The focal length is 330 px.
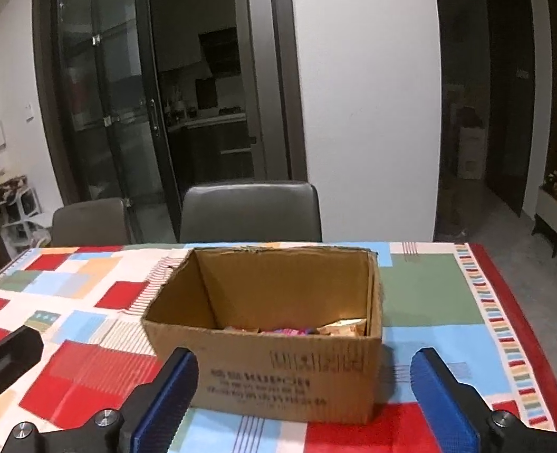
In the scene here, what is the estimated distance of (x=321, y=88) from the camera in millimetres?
1272

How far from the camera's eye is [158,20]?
310.8 centimetres

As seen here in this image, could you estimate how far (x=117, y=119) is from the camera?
1625mm

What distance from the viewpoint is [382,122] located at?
128.1 cm

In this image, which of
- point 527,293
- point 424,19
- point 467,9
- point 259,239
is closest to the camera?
point 259,239

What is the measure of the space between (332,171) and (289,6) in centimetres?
76.6

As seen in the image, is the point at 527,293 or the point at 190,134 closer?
the point at 527,293

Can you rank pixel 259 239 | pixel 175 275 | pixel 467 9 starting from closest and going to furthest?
pixel 175 275, pixel 259 239, pixel 467 9

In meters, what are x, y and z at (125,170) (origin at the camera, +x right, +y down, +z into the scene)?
(-0.909, -0.345, 1.767)

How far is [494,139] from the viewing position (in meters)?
2.721

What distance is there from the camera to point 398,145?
130.7 centimetres

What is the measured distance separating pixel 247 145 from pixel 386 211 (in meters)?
2.319

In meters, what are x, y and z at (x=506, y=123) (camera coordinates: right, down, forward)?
(2.108, -1.040, 2.417)

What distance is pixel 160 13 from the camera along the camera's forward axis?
3.057 meters

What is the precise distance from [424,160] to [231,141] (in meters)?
2.530

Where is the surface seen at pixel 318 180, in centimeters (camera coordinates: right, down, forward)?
(17.7, -20.7, 145.5)

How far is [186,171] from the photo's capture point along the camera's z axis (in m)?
3.582

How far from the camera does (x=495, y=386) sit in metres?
0.310

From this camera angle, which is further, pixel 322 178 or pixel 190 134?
pixel 190 134

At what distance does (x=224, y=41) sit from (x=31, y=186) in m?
2.483

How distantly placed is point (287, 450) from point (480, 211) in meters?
2.757

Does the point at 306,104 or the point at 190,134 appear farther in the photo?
the point at 190,134

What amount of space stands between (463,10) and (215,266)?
3741 millimetres
